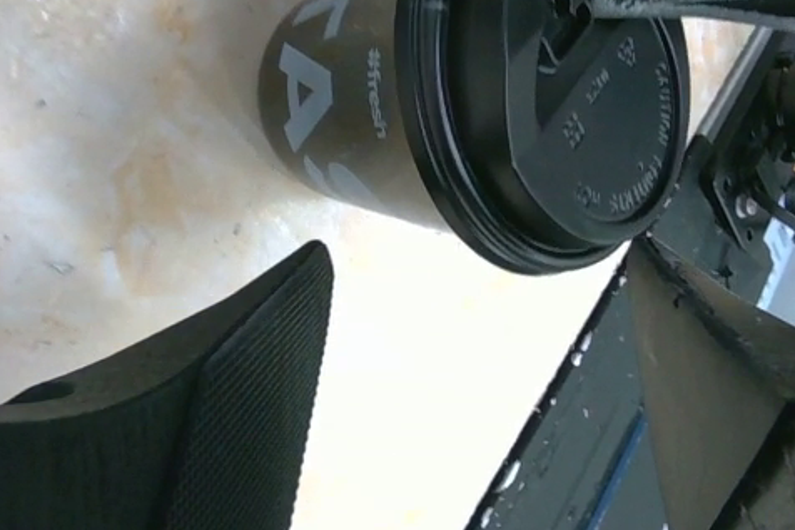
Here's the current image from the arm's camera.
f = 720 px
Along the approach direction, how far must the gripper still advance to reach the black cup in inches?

about 0.5 in

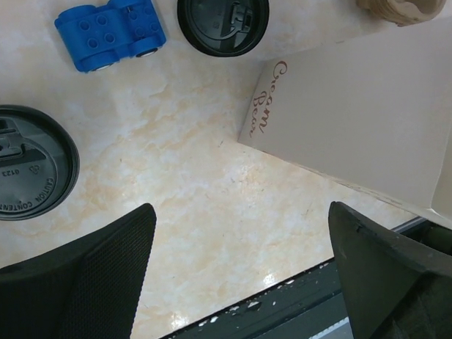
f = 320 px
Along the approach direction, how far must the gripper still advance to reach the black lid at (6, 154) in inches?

about 3.0 in

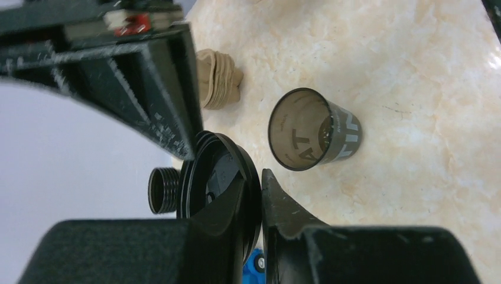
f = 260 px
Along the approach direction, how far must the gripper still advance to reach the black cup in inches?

about 6.1 in

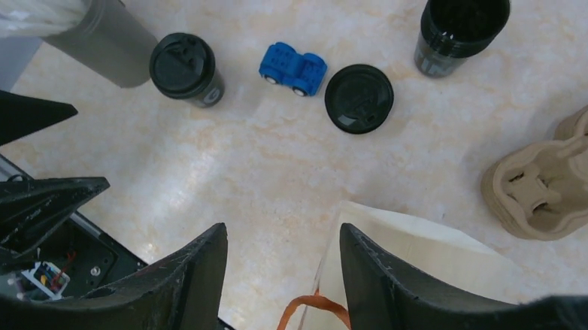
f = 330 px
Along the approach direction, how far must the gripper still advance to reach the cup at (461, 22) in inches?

about 13.7 in

